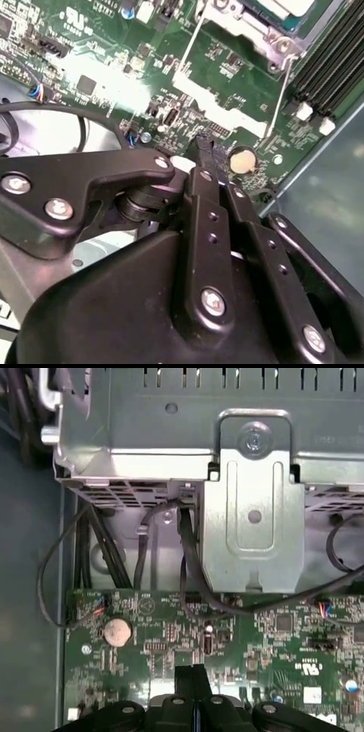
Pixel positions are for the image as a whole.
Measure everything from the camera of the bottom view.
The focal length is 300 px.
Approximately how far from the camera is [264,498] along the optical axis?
0.144 m

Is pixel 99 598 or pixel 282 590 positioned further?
pixel 99 598

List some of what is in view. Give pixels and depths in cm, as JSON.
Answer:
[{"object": "green motherboard", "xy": [289, 633], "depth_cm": 22.4}]

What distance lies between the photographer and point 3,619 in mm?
145

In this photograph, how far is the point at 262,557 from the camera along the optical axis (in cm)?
14.2

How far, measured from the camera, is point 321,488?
154 mm

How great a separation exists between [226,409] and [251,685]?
18.7cm

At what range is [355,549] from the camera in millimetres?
240

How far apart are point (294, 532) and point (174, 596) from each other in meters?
0.108

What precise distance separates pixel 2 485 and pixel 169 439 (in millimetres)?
84

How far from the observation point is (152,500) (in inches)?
8.05

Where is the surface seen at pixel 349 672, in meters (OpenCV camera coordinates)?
(0.124, 0.091, 0.223)

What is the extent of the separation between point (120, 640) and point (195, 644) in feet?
0.180

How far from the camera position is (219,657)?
22.2 centimetres

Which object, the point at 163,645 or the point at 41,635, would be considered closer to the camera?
the point at 41,635

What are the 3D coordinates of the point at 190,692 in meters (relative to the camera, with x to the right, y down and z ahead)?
(0.003, 0.057, 0.119)

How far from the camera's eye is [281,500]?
144 millimetres

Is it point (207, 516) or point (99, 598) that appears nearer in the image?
point (207, 516)
